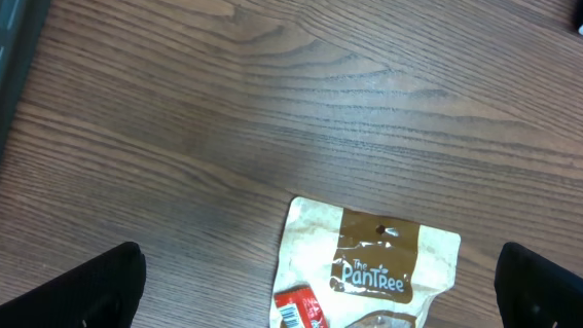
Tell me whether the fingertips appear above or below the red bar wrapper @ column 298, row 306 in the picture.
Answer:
The fingertips appear above the red bar wrapper @ column 298, row 306 in the picture.
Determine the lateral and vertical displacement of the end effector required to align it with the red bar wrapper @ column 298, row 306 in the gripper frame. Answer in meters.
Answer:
Go 0.013 m to the left and 0.178 m down.
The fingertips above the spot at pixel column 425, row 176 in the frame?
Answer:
No.
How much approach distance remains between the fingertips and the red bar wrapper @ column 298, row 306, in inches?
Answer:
Approx. 4.9 in.
